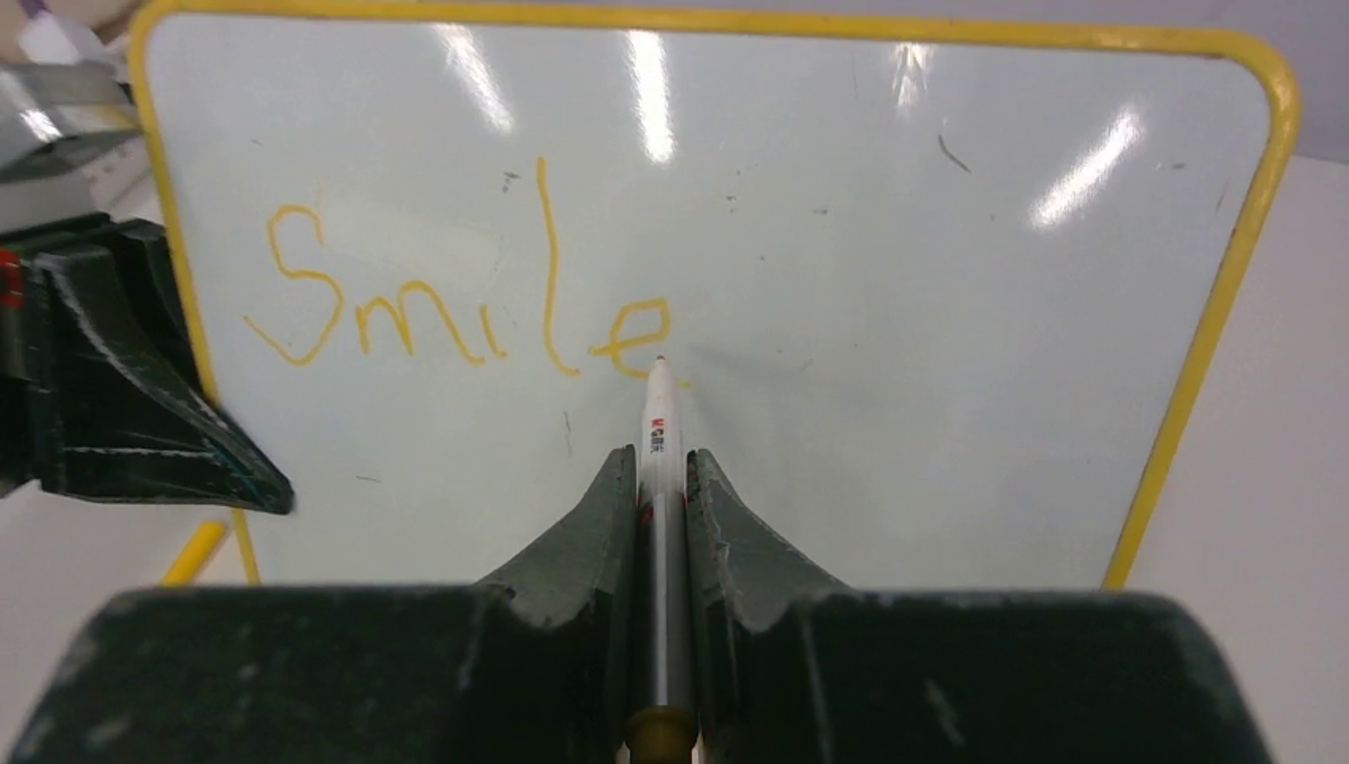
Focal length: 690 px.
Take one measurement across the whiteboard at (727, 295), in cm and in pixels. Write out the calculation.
Real size ≈ 36.0 cm
Edge pixels: (183, 291), (1230, 299)
Size in pixels = sqrt((1230 - 183)^2 + (299 - 291)^2) = 1047 px
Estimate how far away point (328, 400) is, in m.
0.27
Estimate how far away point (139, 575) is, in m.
0.36
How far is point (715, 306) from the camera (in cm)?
22.6
